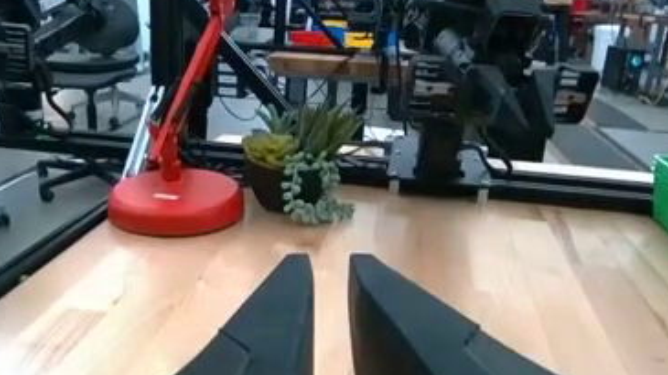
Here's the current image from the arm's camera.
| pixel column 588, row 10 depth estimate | 4.864 m. |
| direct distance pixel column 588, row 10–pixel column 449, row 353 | 5.390 m. |
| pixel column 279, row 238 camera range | 0.566 m. |
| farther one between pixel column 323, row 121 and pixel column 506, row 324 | Pixel column 323, row 121. |
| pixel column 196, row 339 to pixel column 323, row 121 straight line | 0.302 m. |
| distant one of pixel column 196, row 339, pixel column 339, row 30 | Pixel column 339, row 30. |
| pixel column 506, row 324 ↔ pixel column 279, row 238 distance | 0.218 m. |
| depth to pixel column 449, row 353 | 0.069 m. |
